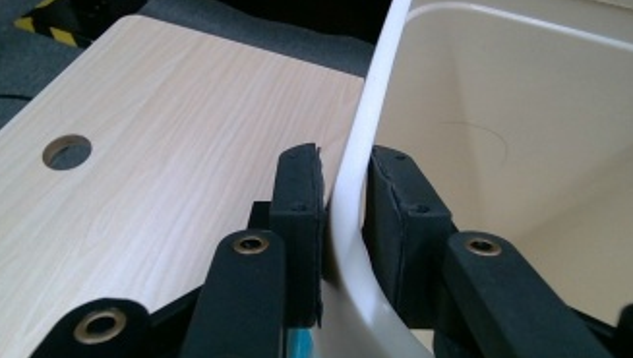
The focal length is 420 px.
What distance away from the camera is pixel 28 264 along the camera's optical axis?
37.3 centimetres

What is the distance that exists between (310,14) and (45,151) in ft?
3.620

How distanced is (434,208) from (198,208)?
37.4cm

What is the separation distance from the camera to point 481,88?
8.59 inches

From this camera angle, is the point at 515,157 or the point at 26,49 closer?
the point at 515,157

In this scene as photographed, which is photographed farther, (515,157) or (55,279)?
(55,279)

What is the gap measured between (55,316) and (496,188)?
360 mm

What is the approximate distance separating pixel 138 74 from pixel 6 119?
1014mm

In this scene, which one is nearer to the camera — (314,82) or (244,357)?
(244,357)

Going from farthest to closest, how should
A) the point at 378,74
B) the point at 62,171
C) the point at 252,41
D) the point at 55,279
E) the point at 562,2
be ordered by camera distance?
the point at 252,41
the point at 62,171
the point at 55,279
the point at 562,2
the point at 378,74

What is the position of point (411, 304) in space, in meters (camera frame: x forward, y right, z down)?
(0.084, 0.019, 0.025)

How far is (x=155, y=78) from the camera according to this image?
20.67 inches

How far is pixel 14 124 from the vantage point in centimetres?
46.0

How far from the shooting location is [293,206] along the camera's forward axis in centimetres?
8.3

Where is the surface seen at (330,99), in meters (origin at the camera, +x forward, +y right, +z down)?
(0.537, 0.017, -0.102)

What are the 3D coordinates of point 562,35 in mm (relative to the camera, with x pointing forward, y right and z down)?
(194, 114, -67)

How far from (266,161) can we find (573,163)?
0.307 meters

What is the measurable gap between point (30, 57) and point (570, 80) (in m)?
1.677

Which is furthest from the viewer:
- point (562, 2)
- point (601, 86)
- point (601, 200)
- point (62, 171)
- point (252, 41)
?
point (252, 41)

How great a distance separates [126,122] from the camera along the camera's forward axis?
47.8 centimetres

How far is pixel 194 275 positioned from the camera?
38.5 centimetres

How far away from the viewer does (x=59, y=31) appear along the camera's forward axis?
4.802 ft

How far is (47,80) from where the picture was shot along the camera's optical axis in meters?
1.351
